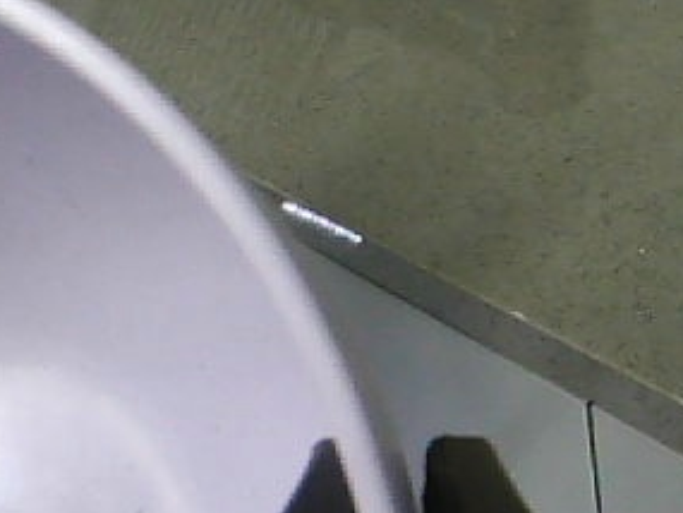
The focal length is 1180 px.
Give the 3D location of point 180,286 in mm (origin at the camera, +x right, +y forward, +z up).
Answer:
(-20, 150, -4)

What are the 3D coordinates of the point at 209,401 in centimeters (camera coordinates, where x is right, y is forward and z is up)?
(-1.7, 15.6, -1.9)

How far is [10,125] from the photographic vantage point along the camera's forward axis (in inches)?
5.72

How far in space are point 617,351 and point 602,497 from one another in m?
0.144

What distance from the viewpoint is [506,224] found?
734 millimetres

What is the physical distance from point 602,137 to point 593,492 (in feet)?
0.752

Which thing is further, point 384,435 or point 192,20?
point 192,20

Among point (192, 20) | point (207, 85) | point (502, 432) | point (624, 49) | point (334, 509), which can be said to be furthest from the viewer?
point (192, 20)

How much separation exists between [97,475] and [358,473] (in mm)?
71

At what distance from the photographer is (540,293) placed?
68.4 cm

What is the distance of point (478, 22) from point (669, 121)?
7.83 inches

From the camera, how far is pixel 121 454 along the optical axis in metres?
0.166

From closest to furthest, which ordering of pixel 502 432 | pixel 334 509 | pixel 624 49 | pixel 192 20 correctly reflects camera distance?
pixel 334 509
pixel 502 432
pixel 624 49
pixel 192 20

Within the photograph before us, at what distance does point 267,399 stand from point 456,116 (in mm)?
693

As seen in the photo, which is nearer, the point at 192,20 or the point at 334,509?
the point at 334,509

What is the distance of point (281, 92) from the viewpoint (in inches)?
35.24

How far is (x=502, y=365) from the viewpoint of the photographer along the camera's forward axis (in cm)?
73.1

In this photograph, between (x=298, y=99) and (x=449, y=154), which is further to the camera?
(x=298, y=99)

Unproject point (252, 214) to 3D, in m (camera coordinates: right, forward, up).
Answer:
(-0.009, 0.114, 0.004)

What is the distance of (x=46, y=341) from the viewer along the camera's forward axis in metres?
0.166

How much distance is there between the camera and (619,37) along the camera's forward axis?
0.857m

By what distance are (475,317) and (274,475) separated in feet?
1.860

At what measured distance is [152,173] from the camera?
142 mm
